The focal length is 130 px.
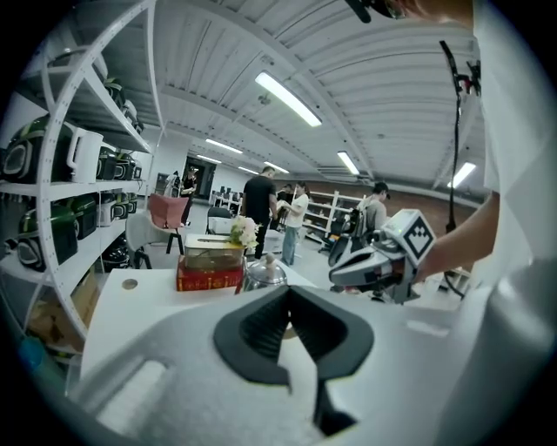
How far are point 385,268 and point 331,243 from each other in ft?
11.83

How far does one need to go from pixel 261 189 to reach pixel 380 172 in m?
3.78

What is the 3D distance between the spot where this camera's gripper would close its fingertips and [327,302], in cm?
4.0

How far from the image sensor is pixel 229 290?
0.42m

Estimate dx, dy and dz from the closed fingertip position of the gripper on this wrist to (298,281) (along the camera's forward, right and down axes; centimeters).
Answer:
(48.7, 5.2, 24.0)

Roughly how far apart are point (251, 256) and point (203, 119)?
3619mm

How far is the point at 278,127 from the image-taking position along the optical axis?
2731mm

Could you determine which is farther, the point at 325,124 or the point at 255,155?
the point at 255,155

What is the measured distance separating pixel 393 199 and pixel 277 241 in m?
3.77

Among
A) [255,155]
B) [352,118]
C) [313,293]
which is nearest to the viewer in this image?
[313,293]

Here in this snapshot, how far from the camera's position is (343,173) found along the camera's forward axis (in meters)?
4.02

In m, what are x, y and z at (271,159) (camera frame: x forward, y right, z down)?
(4.652, -0.542, -2.300)

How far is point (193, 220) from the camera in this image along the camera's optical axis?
11.217 ft

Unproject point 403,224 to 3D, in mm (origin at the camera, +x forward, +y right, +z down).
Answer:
(173, 193, 6)

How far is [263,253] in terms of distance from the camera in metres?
2.56

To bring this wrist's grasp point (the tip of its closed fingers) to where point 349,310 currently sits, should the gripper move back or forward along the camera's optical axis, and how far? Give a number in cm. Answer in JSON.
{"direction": "back", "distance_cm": 4.8}

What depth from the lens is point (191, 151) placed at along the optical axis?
4.07m

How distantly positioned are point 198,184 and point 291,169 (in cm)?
363.7

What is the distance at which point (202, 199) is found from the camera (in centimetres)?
454.2

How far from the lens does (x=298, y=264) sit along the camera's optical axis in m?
2.62

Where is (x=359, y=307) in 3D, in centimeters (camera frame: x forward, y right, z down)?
(6.3, 4.3, 5.0)

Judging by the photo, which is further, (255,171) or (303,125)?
(255,171)

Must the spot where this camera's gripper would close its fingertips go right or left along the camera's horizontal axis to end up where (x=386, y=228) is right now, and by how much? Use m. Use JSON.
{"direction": "right", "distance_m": 0.182}

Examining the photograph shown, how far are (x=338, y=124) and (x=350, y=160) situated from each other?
1.05 meters

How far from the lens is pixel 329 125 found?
220.9 cm

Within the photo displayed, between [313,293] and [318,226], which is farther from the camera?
[318,226]

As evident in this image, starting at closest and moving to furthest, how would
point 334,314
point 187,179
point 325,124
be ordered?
1. point 334,314
2. point 325,124
3. point 187,179
